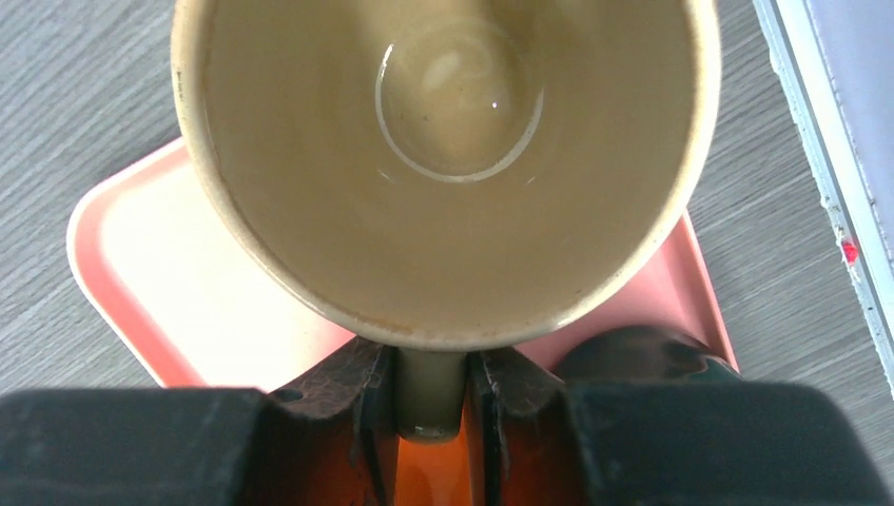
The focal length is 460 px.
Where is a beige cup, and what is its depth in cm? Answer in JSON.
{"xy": [448, 147], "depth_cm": 14.5}
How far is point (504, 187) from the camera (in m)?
0.133
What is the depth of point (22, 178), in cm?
17.5
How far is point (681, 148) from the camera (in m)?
0.077
